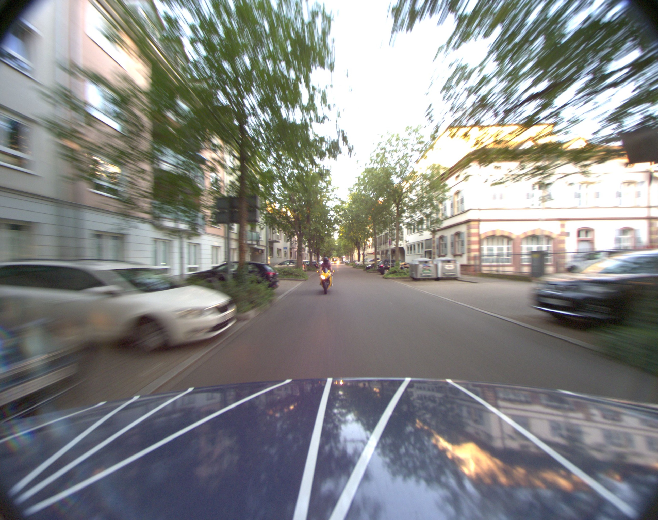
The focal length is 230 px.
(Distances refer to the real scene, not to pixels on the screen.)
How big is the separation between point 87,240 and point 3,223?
215 centimetres

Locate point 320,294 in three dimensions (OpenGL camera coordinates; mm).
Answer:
(-483, -1550, -11145)

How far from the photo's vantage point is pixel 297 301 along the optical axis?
31.5 ft

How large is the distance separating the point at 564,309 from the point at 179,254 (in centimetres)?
1610

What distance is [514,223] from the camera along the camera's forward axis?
1825cm

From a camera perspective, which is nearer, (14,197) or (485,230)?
(14,197)

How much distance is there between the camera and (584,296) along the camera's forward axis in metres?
4.68

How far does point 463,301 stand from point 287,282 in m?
11.4

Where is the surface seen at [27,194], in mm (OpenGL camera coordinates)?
(-8832, 1972, -6742)

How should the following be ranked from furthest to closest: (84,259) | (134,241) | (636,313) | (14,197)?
(134,241) → (84,259) → (14,197) → (636,313)

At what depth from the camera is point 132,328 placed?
3.67 metres

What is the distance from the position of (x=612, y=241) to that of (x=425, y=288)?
58.3ft

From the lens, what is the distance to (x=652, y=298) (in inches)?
142

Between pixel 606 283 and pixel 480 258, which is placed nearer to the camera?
pixel 606 283

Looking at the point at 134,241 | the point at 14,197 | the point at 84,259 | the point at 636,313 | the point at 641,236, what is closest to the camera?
the point at 636,313

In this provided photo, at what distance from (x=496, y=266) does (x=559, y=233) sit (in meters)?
5.48

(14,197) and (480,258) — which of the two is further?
(480,258)

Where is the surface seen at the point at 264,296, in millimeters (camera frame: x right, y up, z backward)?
(-2131, -1086, -7475)

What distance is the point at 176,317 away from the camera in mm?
3845

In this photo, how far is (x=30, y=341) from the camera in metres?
2.47

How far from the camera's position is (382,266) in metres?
23.4

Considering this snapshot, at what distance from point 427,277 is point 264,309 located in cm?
1222

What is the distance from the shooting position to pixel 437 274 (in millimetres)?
15964
